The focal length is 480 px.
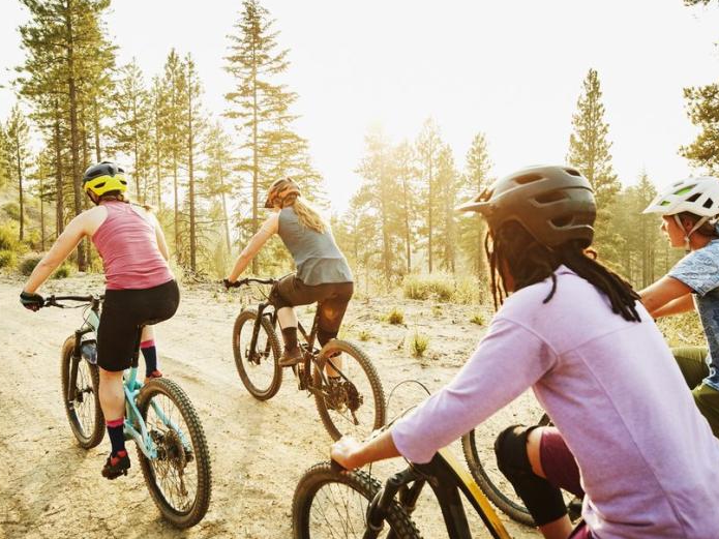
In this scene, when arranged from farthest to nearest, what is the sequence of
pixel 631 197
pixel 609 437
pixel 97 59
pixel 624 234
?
1. pixel 631 197
2. pixel 624 234
3. pixel 97 59
4. pixel 609 437

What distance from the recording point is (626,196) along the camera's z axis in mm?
70757

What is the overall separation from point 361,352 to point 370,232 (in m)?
40.3

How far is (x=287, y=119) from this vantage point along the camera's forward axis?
2911 centimetres

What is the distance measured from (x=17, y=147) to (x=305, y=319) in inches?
2142

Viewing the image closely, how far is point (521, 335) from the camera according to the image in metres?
1.45

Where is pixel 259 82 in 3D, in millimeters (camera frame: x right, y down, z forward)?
(-5966, -10939, 28580)

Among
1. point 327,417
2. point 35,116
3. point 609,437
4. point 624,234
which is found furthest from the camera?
point 624,234

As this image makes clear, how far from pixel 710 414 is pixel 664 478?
6.36 feet

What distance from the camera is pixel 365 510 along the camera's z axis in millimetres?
2269

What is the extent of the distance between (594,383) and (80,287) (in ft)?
52.4

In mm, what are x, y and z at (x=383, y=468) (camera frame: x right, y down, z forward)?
(215, 1879, 4460)

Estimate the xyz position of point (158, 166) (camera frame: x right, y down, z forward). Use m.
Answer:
(-16.79, -8.53, 39.90)

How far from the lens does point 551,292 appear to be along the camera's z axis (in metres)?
1.46

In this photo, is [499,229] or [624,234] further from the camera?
[624,234]

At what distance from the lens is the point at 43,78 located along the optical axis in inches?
1038

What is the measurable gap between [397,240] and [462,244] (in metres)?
7.56

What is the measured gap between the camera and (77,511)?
3.66 meters

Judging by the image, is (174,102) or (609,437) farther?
(174,102)

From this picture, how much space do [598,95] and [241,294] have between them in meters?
31.1

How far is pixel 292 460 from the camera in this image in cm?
452

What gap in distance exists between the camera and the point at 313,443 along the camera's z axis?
489 centimetres

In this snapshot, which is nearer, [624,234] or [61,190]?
[61,190]
